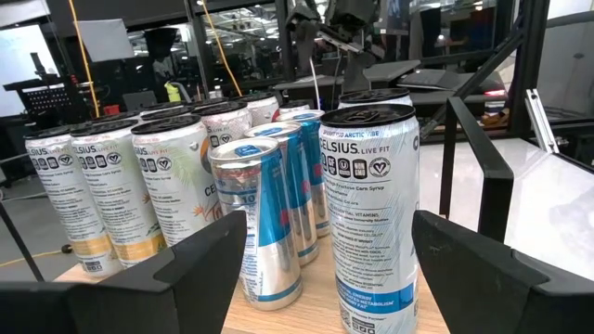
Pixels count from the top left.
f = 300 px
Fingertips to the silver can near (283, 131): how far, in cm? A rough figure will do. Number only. 16
